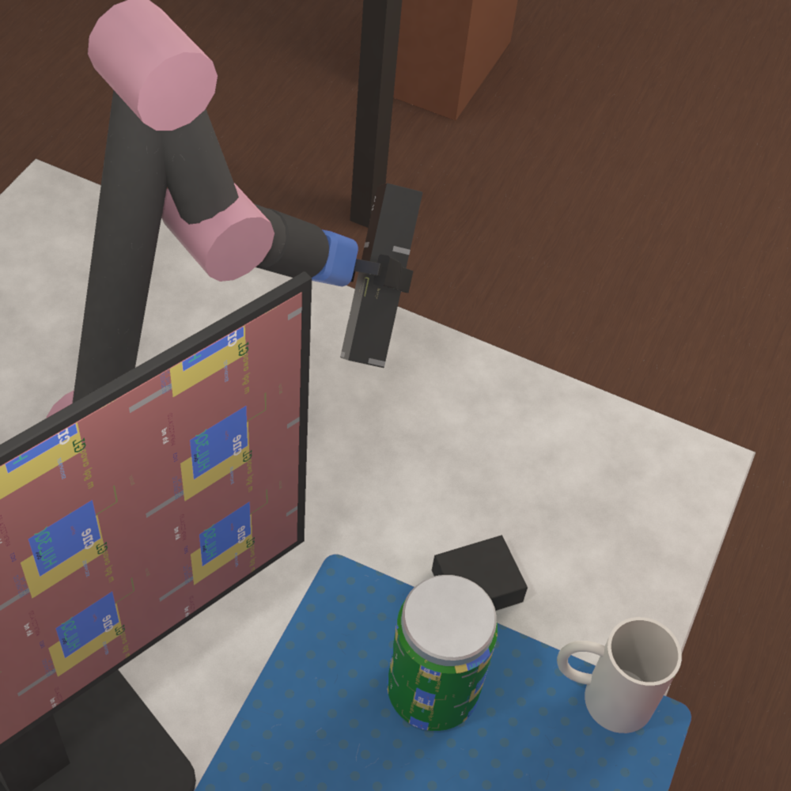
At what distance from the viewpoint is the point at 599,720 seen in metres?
1.189

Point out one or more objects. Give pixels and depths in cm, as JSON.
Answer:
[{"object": "mug", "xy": [638, 660], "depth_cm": 120.0}]

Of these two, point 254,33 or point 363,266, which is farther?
point 254,33

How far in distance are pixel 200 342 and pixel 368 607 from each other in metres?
0.508

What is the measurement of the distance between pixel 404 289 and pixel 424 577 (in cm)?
29.3

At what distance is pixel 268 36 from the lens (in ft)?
10.211

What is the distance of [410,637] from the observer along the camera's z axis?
42.13 inches

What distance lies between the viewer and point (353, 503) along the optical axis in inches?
52.02

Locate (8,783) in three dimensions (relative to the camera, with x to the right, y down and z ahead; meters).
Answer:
(-0.325, 0.325, 1.067)

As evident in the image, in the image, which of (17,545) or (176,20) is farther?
(176,20)

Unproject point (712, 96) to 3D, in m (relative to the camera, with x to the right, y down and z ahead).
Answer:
(0.771, -0.727, 3.097)

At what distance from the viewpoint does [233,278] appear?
3.485 feet

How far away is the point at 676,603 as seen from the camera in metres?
1.278

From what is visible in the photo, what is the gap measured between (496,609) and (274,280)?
0.488 meters

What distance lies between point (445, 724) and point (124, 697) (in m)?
0.295

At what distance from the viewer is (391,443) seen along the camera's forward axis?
53.97 inches

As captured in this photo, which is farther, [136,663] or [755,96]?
[755,96]

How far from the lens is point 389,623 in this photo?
124.0 cm
